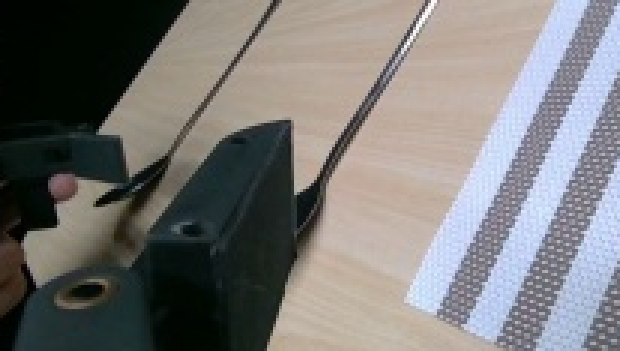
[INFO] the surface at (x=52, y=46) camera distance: 45.4 inches
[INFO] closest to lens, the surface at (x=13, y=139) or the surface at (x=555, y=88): the surface at (x=555, y=88)
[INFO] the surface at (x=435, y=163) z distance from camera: 8.2 inches
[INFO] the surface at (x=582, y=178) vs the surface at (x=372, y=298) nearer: the surface at (x=582, y=178)
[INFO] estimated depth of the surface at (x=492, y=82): 8.2 inches
